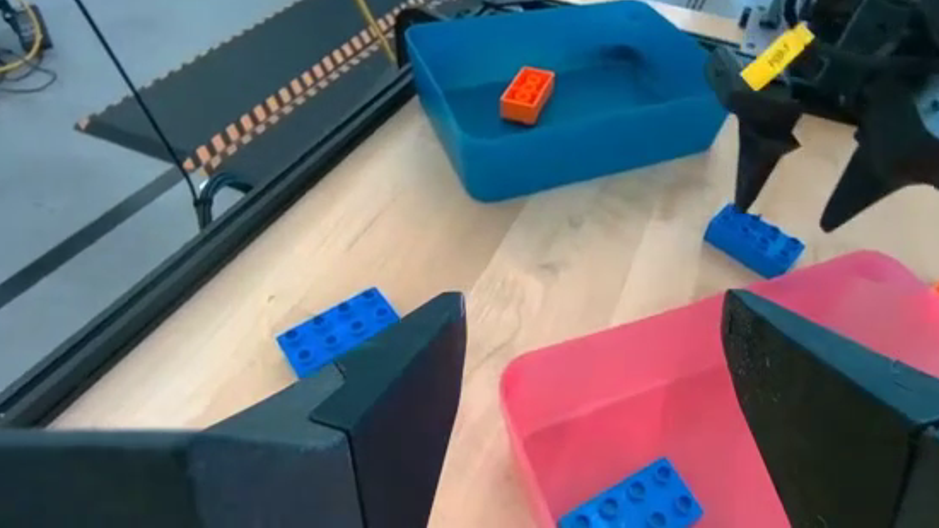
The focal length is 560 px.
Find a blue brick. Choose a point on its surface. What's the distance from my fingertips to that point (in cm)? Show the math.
Where the fingertips would meet: at (593, 322), depth ~ 11.0 cm
Blue brick: at (335, 332), depth ~ 31.8 cm
Ahead = object depth - fingertip depth = 31.8 - 11.0 = 20.8 cm
Right of the fingertips ~ -13.0 cm
Down from the fingertips ~ 4.2 cm
Total distance = sqrt(ahead**2 + right**2 + down**2) = sqrt(20.8**2 + (-13.0)**2 + 4.2**2) = 24.9 cm
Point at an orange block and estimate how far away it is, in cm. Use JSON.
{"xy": [528, 93], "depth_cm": 50.2}
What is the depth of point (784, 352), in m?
0.082
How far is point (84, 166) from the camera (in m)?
1.660
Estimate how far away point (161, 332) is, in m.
0.329
